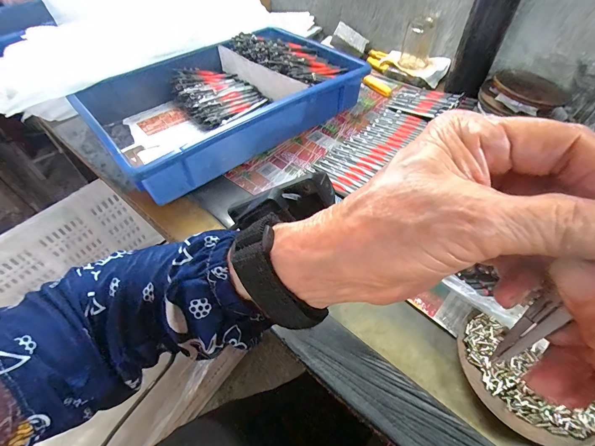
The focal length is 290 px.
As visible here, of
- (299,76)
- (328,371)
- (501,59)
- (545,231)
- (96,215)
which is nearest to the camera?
(545,231)

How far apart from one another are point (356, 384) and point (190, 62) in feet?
1.900

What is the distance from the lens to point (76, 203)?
594 mm

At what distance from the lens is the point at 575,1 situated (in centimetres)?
44.8

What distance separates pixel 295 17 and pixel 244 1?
0.167m

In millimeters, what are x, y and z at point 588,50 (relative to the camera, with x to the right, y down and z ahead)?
(458, -273, 465)

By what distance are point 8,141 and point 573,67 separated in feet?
4.768

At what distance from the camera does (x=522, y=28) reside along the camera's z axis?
1.639ft

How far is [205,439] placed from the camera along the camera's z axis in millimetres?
387

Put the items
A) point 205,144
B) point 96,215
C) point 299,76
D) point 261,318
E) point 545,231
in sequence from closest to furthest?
point 545,231
point 261,318
point 205,144
point 299,76
point 96,215

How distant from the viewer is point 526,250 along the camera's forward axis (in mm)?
101

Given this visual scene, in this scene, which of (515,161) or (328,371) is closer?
(515,161)

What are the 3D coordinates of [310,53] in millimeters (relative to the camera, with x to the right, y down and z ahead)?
(24, -314, 546)

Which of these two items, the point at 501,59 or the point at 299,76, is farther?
the point at 501,59

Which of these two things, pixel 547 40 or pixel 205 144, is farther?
pixel 547 40

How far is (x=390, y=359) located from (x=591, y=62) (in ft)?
1.869

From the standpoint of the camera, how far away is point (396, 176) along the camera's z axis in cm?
11.4

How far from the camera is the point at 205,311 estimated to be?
0.520 ft

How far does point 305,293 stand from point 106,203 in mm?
660

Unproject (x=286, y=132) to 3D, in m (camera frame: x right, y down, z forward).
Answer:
(-0.018, -0.146, 0.472)

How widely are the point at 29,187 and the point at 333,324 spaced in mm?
1391

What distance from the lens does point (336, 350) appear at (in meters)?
0.275

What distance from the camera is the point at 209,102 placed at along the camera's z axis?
492mm
